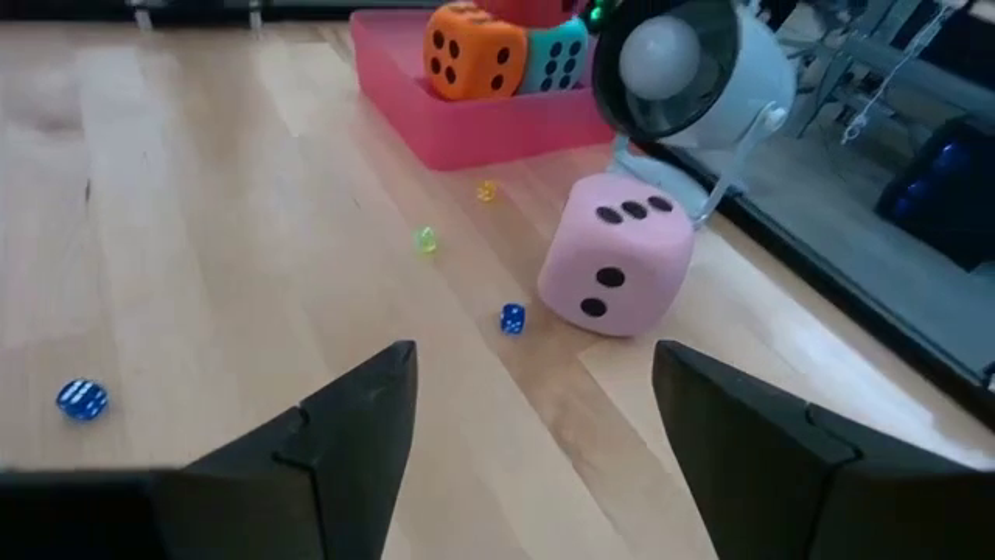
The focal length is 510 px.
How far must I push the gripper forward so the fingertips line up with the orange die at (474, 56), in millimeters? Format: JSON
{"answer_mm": 432}
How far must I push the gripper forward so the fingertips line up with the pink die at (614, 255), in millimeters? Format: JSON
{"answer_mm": 180}
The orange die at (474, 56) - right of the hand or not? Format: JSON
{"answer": false}
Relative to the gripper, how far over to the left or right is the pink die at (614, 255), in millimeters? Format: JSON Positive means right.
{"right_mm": 57}
